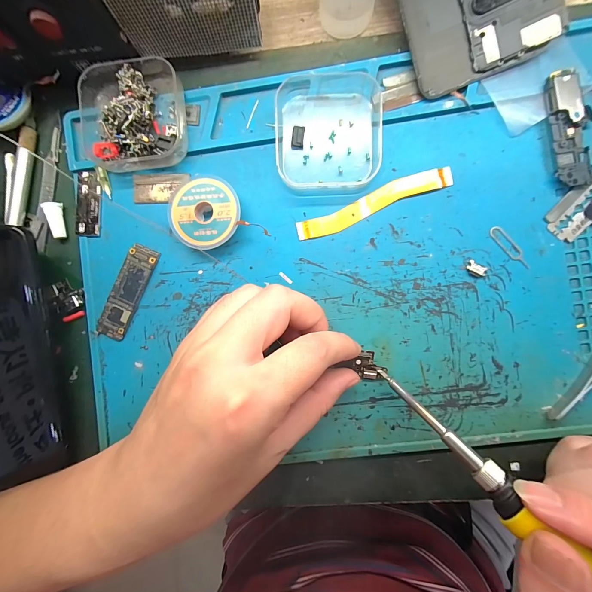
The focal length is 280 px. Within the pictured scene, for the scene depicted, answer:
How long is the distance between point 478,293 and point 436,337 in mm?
38

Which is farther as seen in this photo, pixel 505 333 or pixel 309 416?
pixel 505 333

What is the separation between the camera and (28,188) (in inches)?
7.53

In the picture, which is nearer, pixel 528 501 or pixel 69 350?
pixel 528 501

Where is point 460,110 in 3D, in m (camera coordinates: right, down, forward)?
(0.102, -0.115, 0.172)

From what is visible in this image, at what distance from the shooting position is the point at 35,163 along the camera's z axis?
19.1 cm

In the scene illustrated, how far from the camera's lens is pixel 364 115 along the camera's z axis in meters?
0.174

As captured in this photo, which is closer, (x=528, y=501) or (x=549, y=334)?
(x=528, y=501)

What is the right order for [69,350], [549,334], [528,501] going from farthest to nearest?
[69,350] → [549,334] → [528,501]

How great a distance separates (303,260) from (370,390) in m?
0.094

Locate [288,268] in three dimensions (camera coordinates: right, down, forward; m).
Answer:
(-0.005, -0.018, 0.181)

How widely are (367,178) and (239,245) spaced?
0.307ft

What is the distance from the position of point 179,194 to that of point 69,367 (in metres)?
0.139

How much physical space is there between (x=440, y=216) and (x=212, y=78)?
176mm

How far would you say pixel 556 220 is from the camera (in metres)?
0.170

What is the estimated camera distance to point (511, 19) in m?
0.159

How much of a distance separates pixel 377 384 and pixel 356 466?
0.056 meters

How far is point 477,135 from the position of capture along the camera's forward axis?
0.175 metres

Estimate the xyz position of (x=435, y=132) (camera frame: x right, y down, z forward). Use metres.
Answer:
(0.089, -0.104, 0.176)

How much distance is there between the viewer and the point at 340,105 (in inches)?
6.91

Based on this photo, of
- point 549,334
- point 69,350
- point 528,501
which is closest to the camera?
point 528,501

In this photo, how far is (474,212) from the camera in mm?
174

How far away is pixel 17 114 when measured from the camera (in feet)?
0.589
